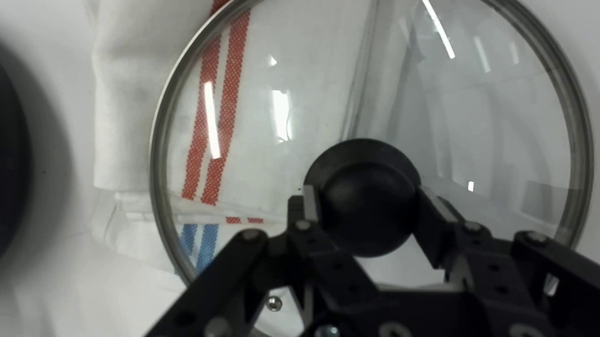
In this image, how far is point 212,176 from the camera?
7.83 inches

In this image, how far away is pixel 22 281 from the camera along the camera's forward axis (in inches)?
11.25

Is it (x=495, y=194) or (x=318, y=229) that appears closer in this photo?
(x=318, y=229)

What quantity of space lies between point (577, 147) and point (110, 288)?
327 mm

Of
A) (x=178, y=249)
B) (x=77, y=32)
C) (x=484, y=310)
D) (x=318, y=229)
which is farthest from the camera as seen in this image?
(x=77, y=32)

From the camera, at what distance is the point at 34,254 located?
28.1 cm

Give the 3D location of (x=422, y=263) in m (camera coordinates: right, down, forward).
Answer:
(0.077, 0.060, 0.220)

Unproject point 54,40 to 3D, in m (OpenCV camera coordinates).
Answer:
(-0.188, -0.099, 0.263)

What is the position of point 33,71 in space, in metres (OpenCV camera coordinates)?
(-0.208, -0.077, 0.269)

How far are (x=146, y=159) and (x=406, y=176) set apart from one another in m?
0.147

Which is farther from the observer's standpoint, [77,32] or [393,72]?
[77,32]

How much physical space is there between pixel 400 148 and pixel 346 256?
0.128 m

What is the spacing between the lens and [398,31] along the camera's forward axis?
7.85 inches

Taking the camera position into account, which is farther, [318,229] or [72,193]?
[72,193]

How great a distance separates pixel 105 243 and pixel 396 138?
0.211 m

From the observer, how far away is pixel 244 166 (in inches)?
7.75

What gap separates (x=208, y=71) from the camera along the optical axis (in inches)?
7.77

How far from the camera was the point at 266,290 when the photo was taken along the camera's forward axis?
4.71 inches

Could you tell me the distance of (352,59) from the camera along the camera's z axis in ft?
0.608

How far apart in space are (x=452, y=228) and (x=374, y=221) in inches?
1.43

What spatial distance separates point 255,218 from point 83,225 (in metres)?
0.153

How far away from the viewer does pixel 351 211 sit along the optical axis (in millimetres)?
156

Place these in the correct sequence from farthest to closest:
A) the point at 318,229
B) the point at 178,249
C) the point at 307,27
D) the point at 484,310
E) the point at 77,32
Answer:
the point at 77,32 → the point at 178,249 → the point at 307,27 → the point at 318,229 → the point at 484,310
